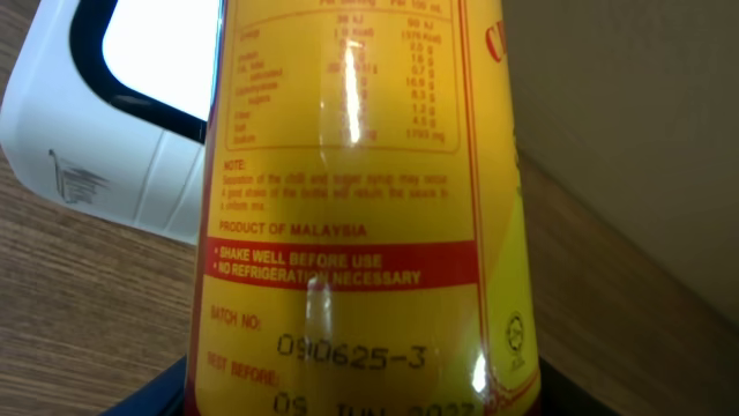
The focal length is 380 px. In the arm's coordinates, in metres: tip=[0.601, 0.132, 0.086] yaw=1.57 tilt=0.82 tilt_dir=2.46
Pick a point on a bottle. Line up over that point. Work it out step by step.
Bottle: pixel (363, 313)
Where the gripper would land: (254, 312)
Error right in the image ≈ -0.025 m (as if seen from straight overhead; perspective puts the point's pixel right of the landing spot)
Error up in the image ≈ 0.012 m
Image right, in the arm's axes = (cos(yaw), sin(yaw)) = (cos(1.57), sin(1.57)) = (0.001, 1.000)
Image up, in the arm's axes = (-sin(yaw), cos(yaw)) = (-1.000, 0.001)
Move = error right × image right + error up × image up = -0.025 × (0.001, 1.000) + 0.012 × (-1.000, 0.001) = (-0.012, -0.025) m
Goal = tip + move = (0.601, 0.132) + (-0.012, -0.025) = (0.589, 0.107) m
Distance to move = √((-0.012)² + (-0.025)²) = 0.028 m
Lined up already (within 0.02 m)? 0.028 ≥ 0.02, so no
